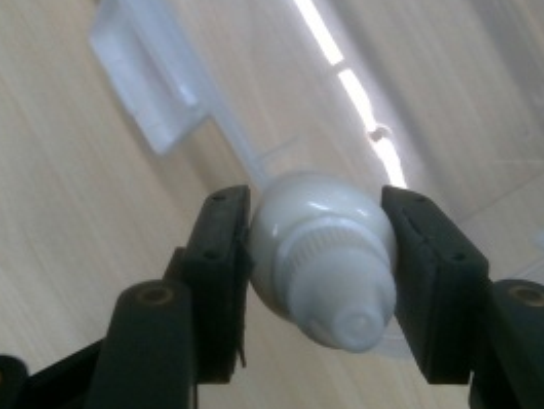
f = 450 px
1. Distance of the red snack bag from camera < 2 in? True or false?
I don't see a red snack bag.
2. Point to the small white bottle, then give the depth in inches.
column 321, row 253, 3.0 in
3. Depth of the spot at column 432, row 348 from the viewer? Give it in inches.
Approximately 3.1 in.
